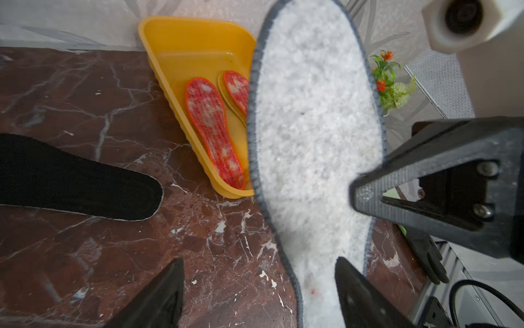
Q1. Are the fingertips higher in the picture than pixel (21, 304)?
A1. Yes

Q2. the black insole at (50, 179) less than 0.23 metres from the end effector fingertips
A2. No

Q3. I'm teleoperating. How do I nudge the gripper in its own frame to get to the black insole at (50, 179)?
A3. Left by 0.266 metres, down by 0.034 metres, forward by 0.135 metres

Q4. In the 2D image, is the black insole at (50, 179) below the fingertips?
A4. No

